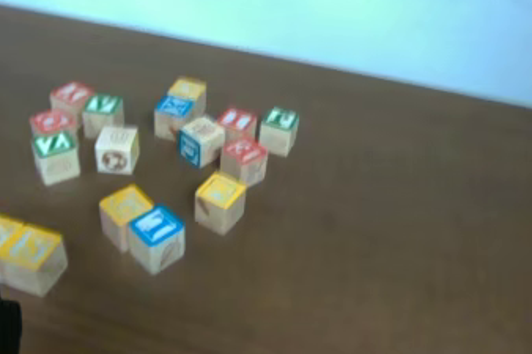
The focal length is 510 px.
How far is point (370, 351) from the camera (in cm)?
33.8
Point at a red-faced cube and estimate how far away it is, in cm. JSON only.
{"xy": [238, 121], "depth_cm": 48.0}
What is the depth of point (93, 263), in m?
0.37
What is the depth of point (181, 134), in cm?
46.3
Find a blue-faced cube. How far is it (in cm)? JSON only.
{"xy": [155, 228], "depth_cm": 36.6}
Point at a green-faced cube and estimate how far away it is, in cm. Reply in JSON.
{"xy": [277, 137], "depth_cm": 48.3}
